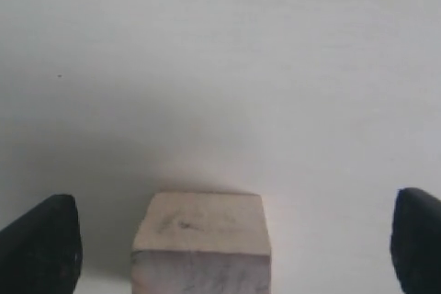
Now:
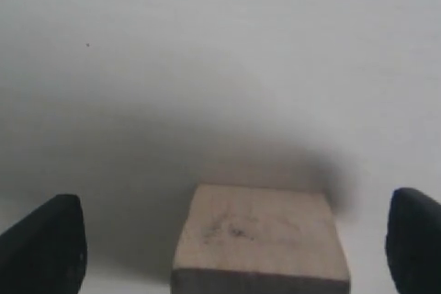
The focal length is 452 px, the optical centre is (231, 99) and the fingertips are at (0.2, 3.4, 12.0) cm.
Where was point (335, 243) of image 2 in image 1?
[263, 229]
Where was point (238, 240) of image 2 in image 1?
[185, 230]
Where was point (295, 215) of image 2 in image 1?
[232, 211]
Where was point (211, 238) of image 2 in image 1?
[164, 229]
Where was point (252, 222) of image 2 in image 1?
[197, 218]
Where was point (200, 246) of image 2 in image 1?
[155, 235]
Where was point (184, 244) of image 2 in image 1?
[141, 234]
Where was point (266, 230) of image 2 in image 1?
[209, 222]
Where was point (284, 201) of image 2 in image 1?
[225, 202]
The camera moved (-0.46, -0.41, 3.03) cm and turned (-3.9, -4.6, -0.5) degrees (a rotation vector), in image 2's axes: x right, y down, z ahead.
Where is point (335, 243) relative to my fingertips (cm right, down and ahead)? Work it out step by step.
Match in image 1: (263, 229)
Lens distortion: small
With the camera's turn undone = (263, 229) rotated by (3.9, 4.6, 0.5) degrees = (298, 198)
Shift in y = 198 - 243 = -45 px
Pixels from centre = 198 - 99 = 99 px
Depth = (focal length * move down - pixels from centre * move ahead) / shift = (452 * (-0.41) - 99 * 3.03) / (-45) = (-185.32 - 299.97) / (-45) = -485.29 / (-45) = 10.8 cm
Right of the camera = (x - centre x) * depth / focal length = (335 - 231) * 10.8 / 452 = 2.5 cm
Down from the camera = (y - centre y) * depth / focal length = (243 - 99) * 10.8 / 452 = 3.4 cm
Offset = (right, down, depth) - fingertips = (2.5, 3.4, 10.8) - (0.2, 3.4, 12.0) = (2.3, 0.0, -1.2) cm
If I closed now, would that point be between the fingertips? maybe
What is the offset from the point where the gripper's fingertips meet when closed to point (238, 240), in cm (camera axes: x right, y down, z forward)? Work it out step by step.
Match in image 1: (185, 230)
Lens distortion: small
With the camera's turn undone = (185, 230) rotated by (3.9, 4.6, 0.5) degrees = (221, 196)
Shift in y = 196 - 240 = -44 px
Pixels from centre = 196 - 99 = 97 px
Depth = (focal length * move down - pixels from centre * move ahead) / shift = (452 * (-0.41) - 97 * 3.03) / (-44) = (-185.32 - 293.91) / (-44) = -479.23 / (-44) = 10.9 cm
Right of the camera = (x - centre x) * depth / focal length = (238 - 231) * 10.9 / 452 = 0.2 cm
Down from the camera = (y - centre y) * depth / focal length = (240 - 99) * 10.9 / 452 = 3.4 cm
Offset = (right, down, depth) - fingertips = (0.2, 3.4, 10.9) - (0.2, 3.4, 12.0) = (0.0, 0.0, -1.1) cm
If I closed now, would that point be between the fingertips? yes
